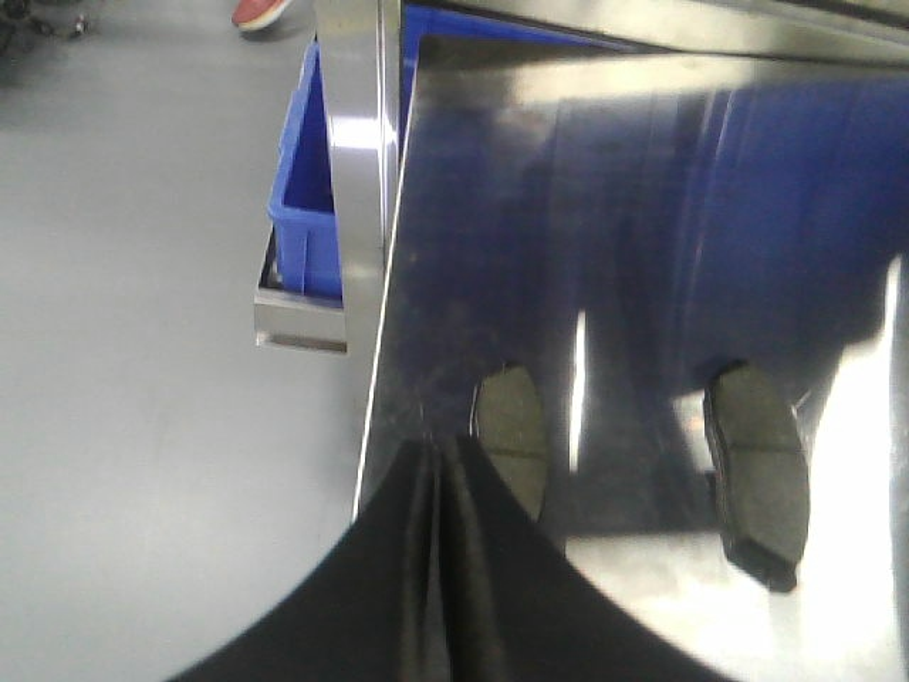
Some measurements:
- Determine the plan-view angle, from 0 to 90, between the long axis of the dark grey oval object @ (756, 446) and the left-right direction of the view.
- 84°
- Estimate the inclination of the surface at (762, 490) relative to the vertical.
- 85°
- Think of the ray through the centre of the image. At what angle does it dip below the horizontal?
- 54°
